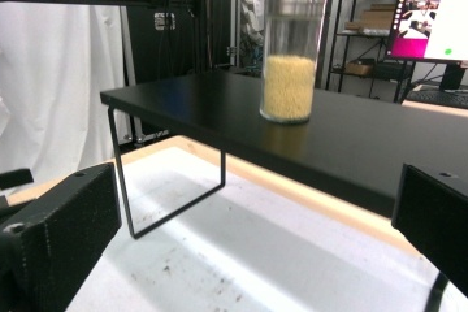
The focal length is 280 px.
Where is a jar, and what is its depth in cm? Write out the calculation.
Location: (294, 16)
Edge pixels: (264, 59), (316, 62)
Size in pixels = √((316 - 264)² + (62 - 59)²) = 52 px
Physical size ≈ 4.2 cm
Depth = focal length · physical size / size in pixels = 280 · 4.2 / 52 = 22.6 cm
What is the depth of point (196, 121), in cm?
25.0
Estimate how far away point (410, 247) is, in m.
0.41
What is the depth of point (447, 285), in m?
0.35
